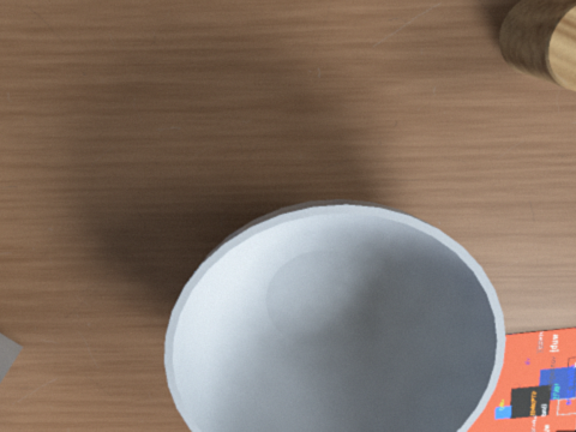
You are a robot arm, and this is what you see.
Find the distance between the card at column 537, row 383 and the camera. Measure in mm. Its depth is about 279 millimetres.
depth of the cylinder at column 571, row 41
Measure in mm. Somewhere near 182 millimetres.
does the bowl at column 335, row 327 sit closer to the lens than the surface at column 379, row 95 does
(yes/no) no
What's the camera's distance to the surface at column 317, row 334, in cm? Estimated at 25.8 centimetres.
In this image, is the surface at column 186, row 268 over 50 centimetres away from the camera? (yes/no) no
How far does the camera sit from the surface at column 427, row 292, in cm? 24.0 centimetres from the camera.
